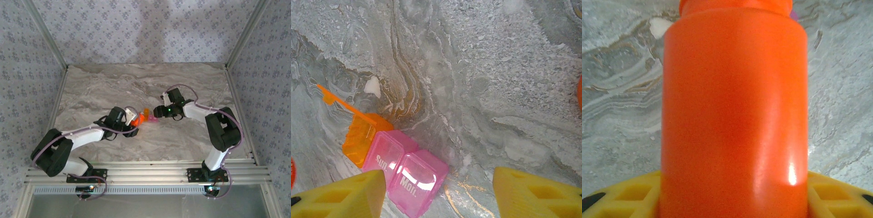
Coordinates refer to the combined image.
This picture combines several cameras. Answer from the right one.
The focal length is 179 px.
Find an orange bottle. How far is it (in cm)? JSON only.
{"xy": [734, 113], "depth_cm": 5.3}
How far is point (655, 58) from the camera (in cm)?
13.8
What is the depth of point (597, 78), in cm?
12.5
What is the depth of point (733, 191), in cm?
5.2
